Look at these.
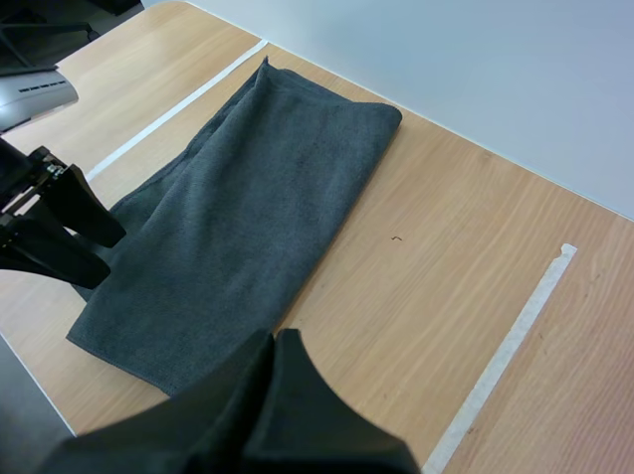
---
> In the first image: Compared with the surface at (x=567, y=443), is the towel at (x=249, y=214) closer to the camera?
Nope
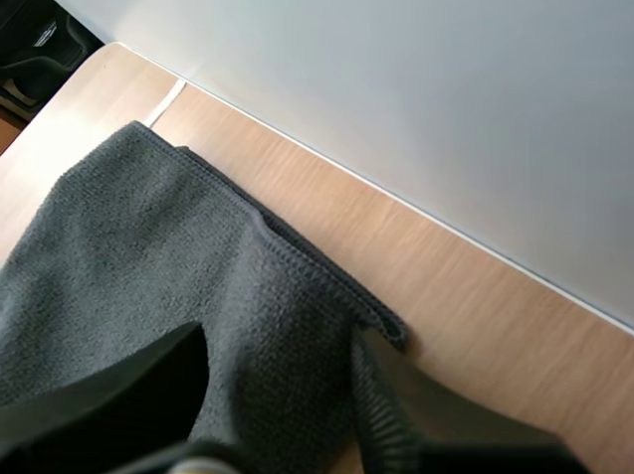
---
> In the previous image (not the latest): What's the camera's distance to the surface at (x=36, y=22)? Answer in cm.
185.1 centimeters
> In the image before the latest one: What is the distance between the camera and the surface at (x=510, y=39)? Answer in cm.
31.3 centimeters
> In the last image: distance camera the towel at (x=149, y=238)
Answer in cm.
17.4 centimeters
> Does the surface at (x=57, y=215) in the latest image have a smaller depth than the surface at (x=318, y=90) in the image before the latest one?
Yep
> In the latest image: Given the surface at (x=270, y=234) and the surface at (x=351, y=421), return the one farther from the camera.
The surface at (x=270, y=234)
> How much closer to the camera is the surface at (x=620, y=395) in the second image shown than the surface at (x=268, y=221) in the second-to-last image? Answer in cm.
29.2 centimeters
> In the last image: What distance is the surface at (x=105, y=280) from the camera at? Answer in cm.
17.5 centimeters
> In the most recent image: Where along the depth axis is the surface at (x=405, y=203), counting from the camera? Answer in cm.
13.6 centimeters
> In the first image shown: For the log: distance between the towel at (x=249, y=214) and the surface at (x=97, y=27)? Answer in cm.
201.7 centimeters
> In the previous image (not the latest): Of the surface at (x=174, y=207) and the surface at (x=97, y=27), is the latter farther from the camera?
Yep
